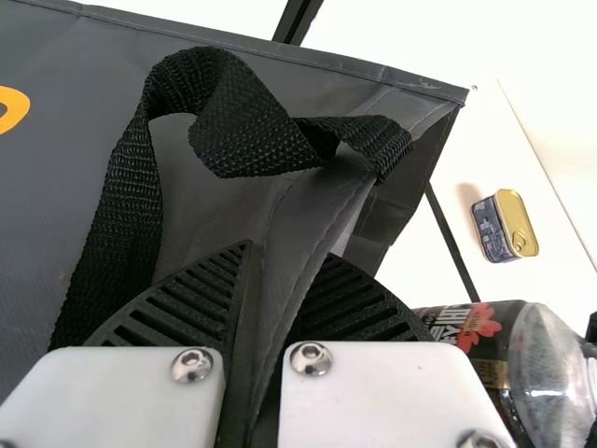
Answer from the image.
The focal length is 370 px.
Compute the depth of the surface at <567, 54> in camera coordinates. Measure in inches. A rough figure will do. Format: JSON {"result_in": 23}
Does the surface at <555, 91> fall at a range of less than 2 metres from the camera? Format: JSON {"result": true}
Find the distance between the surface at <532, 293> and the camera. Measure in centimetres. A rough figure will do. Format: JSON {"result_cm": 53}
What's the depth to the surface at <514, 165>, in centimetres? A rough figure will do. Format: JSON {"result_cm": 62}
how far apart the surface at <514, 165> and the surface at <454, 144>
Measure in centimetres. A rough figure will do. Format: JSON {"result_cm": 13}
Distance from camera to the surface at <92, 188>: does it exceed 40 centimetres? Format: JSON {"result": false}
